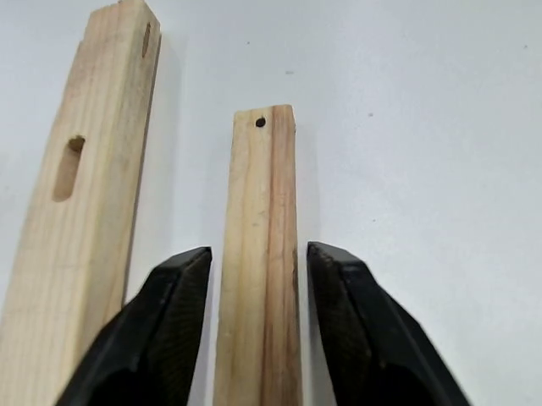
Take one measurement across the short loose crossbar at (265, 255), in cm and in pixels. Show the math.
Physical size: about 2.7 cm
Endpoints: (223, 255), (296, 255)
Apparent size = 296 - 223 = 73 px
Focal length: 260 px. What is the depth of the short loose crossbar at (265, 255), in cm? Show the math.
Distance from the camera = focal length * physical size / apparent size = 260 * 2.7 / 73 = 9.6 cm
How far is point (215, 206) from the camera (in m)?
0.122
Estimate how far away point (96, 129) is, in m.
0.117
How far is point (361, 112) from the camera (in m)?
0.123
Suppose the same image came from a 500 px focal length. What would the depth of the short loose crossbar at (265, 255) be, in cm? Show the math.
Distance from the camera = focal length * physical size / apparent size = 500 * 2.7 / 73 = 18.5 cm
